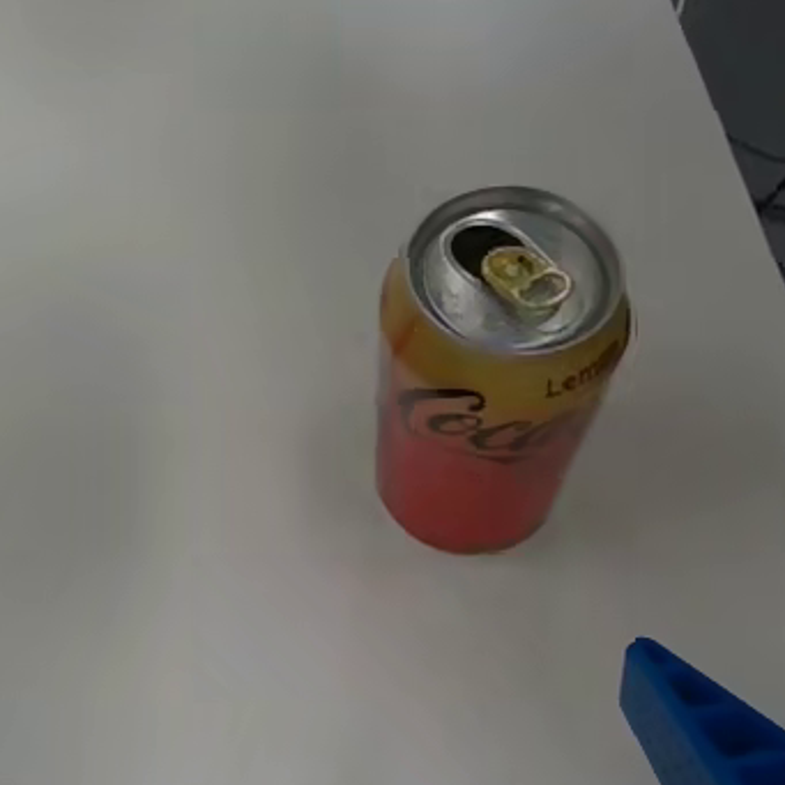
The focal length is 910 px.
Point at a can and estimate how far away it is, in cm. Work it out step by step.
Location: (500, 374)
Edges: (381, 367), (613, 374)
Apparent size = sqrt((613 - 381)^2 + (374 - 367)^2) = 232 px
True size ≈ 6.1 cm
Distance from the camera = focal length * true size / apparent size = 910 * 6.1 / 232 = 23.9 cm
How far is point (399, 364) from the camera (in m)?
0.242
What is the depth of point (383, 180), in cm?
40.9
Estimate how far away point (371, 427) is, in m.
0.345
